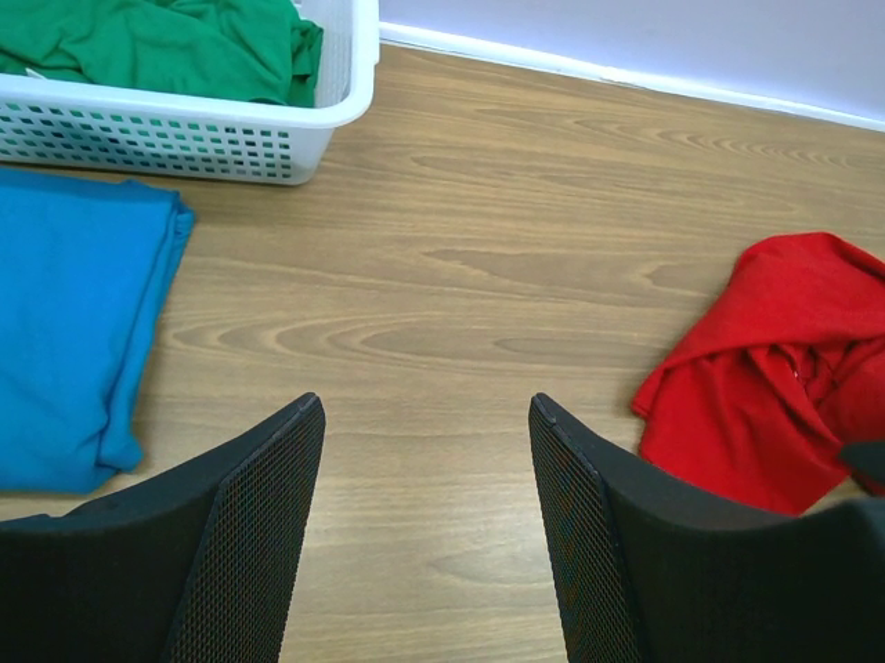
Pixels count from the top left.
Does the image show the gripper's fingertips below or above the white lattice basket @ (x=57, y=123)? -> In the image, the gripper's fingertips are below the white lattice basket @ (x=57, y=123).
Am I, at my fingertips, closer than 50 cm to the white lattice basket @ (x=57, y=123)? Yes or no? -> yes
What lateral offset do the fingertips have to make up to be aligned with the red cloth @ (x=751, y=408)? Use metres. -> Something like 0.225 m right.
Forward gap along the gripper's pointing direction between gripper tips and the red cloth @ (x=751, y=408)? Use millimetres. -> Around 126 mm to go.
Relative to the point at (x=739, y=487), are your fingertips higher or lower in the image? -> The fingertips are higher in the image.
